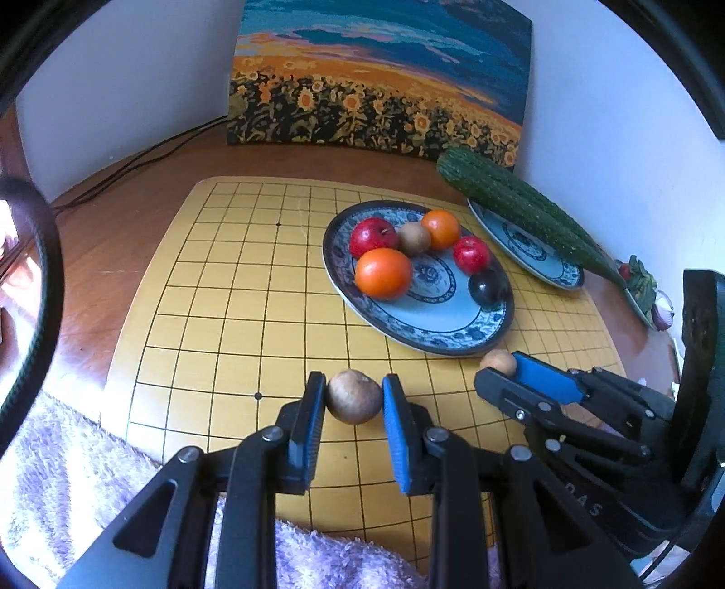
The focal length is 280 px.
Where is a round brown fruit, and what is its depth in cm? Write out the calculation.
Pixel: (413, 238)
Edge pixels: (413, 222), (415, 256)
Size in pixels = √((415 − 413)² + (256 − 222)²) = 34 px
True size ≈ 2.5 cm
Distance from the camera = focal length × true size / size in pixels = 280 × 2.5 / 34 = 20.6 cm
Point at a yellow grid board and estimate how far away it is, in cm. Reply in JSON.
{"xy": [238, 309], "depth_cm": 15.4}
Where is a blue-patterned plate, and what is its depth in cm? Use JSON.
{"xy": [534, 256], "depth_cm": 26.2}
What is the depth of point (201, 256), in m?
0.171
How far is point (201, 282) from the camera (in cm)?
15.9
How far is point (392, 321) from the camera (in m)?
0.164
